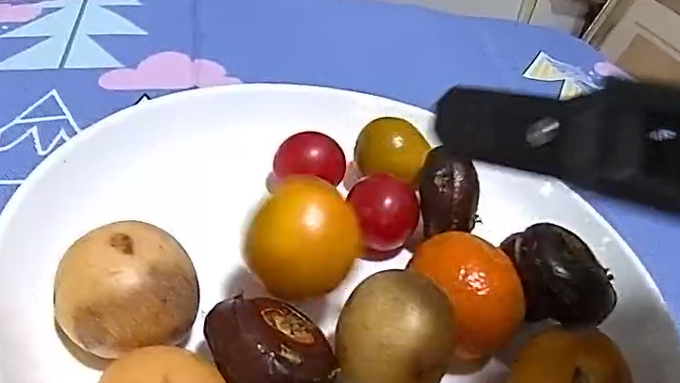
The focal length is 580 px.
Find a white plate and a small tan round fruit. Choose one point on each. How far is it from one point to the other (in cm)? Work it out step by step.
White plate: pixel (182, 163), depth ≈ 24.7 cm
Small tan round fruit: pixel (125, 281), depth ≈ 15.9 cm
Gap across the image ≈ 5.1 cm
Depth gap = 24.7 - 15.9 = 8.8 cm
Straight-line distance = √(gap across the image² + depth gap²) = √(5.1² + 8.8²) = 10.2 cm
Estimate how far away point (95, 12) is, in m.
0.387
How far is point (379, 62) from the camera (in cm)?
39.6
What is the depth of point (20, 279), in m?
0.171
